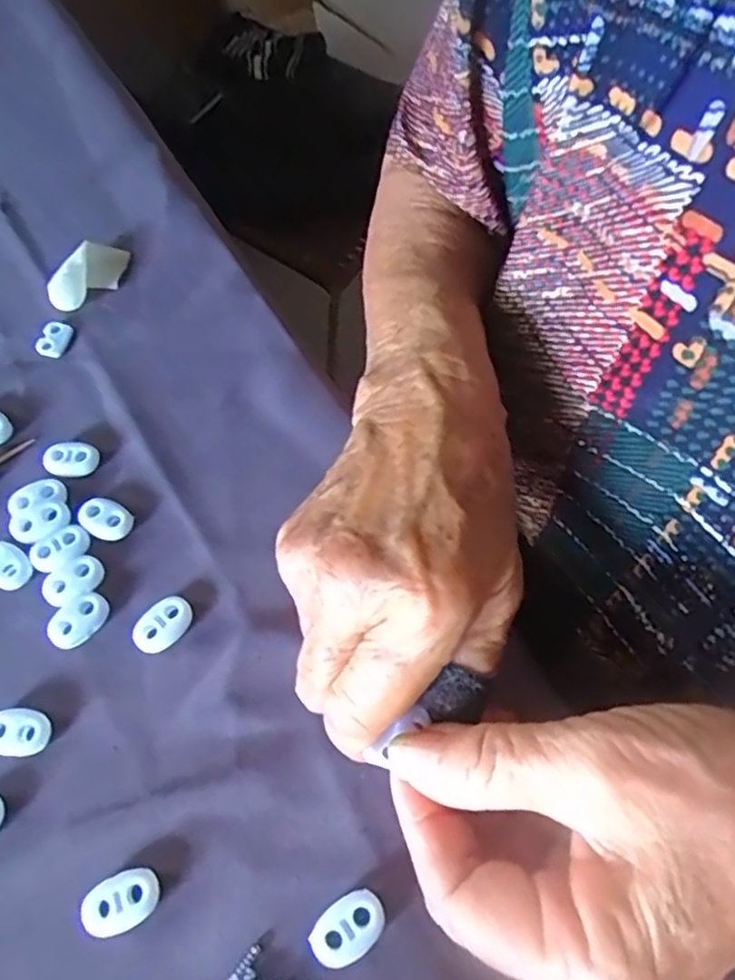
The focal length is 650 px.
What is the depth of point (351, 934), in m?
0.19
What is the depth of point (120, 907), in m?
0.20
